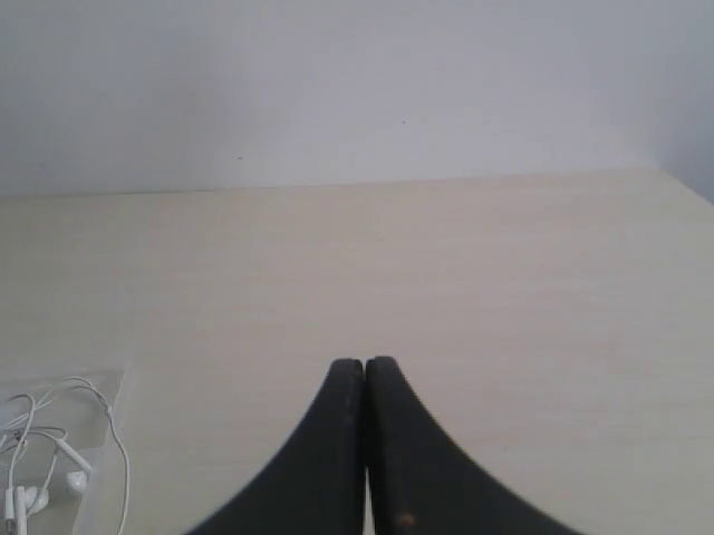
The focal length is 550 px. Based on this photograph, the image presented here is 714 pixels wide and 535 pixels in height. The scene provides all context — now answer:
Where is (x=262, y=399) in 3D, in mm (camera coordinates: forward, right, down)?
(386, -65, 108)

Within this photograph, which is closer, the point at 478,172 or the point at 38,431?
the point at 38,431

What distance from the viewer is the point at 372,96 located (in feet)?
2.146

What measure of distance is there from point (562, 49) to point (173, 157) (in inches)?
18.98

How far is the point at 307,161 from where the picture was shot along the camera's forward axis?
69.9cm

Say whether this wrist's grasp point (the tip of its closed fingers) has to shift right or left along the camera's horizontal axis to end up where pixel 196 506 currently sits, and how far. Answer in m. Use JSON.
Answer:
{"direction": "left", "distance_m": 0.091}

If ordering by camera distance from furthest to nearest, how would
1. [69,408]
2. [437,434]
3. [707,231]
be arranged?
[707,231], [69,408], [437,434]

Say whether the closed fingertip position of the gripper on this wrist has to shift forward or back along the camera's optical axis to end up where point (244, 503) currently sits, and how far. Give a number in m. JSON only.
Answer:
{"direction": "back", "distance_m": 0.052}

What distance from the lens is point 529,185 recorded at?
2.291 ft

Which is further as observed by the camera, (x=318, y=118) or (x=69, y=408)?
(x=318, y=118)

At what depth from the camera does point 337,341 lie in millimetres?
440

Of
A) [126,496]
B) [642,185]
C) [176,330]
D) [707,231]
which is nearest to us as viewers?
[126,496]

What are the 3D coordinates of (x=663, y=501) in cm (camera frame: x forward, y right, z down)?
(31.0, 17.2, 14.3)

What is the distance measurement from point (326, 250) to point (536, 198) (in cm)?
27.2

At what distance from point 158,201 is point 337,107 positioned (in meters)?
0.252

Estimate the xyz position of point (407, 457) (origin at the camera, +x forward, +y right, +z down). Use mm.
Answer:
(78, 7, 30)

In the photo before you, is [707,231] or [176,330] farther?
[707,231]

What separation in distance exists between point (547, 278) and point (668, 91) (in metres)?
0.324

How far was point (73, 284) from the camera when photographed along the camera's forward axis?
522 mm

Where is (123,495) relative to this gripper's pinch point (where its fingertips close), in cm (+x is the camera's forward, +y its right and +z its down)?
(20.2, -13.6, 11.1)

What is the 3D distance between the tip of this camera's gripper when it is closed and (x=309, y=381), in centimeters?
29.0

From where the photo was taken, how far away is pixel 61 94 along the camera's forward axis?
0.650 meters

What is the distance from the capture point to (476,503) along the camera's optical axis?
0.218 ft

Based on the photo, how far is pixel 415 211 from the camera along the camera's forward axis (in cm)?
64.3

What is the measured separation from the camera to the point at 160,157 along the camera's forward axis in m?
0.695

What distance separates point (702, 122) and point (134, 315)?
2.245 feet

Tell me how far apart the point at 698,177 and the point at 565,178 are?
178 mm
